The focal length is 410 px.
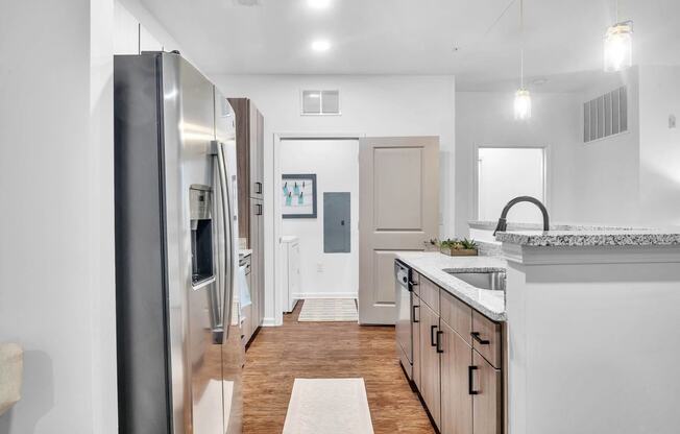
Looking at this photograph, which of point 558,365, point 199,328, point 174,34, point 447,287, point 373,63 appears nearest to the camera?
point 558,365

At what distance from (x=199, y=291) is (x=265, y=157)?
3253 millimetres

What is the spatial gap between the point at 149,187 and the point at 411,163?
3.50m

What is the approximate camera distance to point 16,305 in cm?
128

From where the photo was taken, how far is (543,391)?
1281 mm

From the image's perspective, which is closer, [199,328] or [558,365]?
[558,365]

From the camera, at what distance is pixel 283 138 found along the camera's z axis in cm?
477

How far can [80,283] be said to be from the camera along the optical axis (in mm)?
1300

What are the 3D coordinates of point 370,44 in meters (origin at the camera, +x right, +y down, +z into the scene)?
(0.29, -1.63, 3.87)

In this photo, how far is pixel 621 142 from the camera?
489cm

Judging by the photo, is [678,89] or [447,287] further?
[678,89]

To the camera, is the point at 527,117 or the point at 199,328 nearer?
the point at 199,328

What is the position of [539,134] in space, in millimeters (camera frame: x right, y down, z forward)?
(2725, -1131, 5598)

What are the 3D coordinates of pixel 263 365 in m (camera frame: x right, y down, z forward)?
(-0.63, 1.22, 3.38)

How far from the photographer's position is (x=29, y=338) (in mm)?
1284

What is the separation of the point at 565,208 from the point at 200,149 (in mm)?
5399

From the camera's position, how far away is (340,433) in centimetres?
235

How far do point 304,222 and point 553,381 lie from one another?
507 cm

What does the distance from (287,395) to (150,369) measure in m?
1.55

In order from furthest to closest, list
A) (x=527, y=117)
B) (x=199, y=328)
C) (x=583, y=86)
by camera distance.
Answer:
(x=583, y=86), (x=527, y=117), (x=199, y=328)

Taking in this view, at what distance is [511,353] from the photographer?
1.36 m

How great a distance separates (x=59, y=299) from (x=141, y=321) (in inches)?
10.4

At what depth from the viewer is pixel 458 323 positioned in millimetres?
1851
